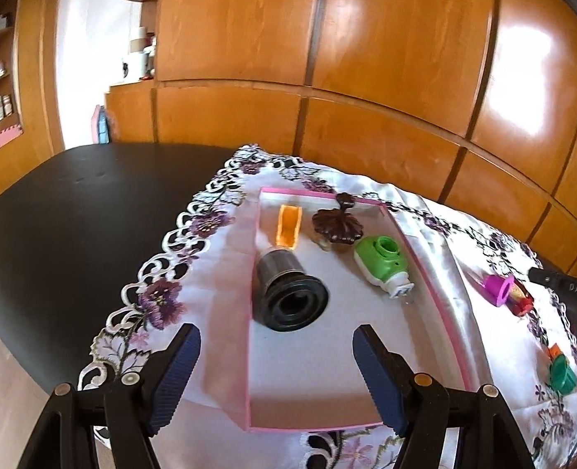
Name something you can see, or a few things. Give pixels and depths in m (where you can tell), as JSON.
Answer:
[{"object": "cup", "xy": [500, 289]}, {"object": "green plug", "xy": [384, 266], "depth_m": 0.254}, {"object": "tray", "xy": [450, 321]}, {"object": "black cylinder", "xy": [288, 297], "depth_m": 0.199}]

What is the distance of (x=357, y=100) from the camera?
48.1 centimetres

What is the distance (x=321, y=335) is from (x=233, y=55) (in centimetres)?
56.5

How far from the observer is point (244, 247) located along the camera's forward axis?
0.959ft

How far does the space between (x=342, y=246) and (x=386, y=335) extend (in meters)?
0.129

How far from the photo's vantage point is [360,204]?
37.2 cm

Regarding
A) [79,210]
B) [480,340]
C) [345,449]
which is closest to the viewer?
[345,449]

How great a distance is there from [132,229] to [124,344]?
174 millimetres

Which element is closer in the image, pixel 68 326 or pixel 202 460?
pixel 202 460

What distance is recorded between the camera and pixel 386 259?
25.5cm

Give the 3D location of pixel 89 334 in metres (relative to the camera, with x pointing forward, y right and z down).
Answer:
(0.169, -0.185, 0.089)

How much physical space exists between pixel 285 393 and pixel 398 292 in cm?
15.4

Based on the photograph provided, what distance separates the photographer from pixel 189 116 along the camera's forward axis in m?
0.555

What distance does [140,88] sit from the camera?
20.73 inches

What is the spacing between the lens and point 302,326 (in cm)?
21.1

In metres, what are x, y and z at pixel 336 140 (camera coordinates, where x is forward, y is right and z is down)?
(0.540, 0.108, -0.212)

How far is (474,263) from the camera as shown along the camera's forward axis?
361 millimetres

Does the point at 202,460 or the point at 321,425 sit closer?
the point at 202,460
